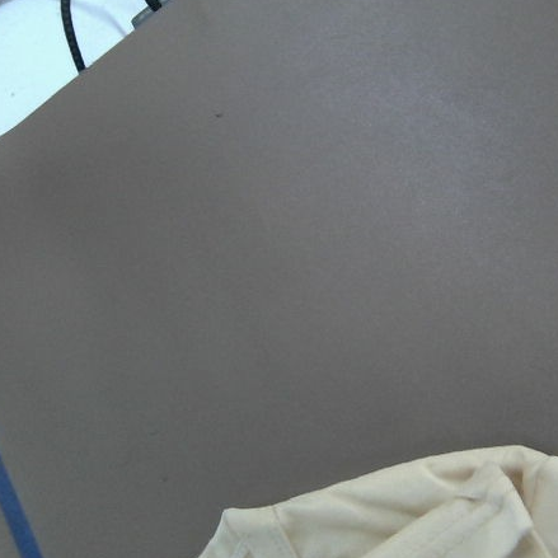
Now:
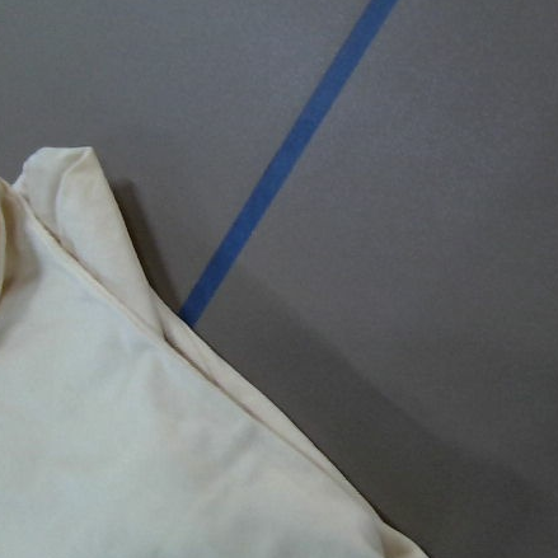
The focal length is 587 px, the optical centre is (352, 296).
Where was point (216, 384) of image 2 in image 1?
out of view
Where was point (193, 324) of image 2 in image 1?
out of view
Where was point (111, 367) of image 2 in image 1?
out of view
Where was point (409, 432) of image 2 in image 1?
out of view
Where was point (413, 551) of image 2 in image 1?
out of view
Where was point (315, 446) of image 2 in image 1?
out of view
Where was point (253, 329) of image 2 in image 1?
out of view
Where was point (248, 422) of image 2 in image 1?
out of view
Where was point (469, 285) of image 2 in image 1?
out of view
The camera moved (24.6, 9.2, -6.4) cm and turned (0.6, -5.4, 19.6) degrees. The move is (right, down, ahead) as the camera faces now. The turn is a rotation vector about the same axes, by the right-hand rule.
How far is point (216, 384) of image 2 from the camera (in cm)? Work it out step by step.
Match in image 1: out of view, so can't triangulate
Depth ≈ 21.9 cm
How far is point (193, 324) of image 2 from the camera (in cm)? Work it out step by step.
Match in image 1: out of view, so can't triangulate
Depth ≈ 23.9 cm
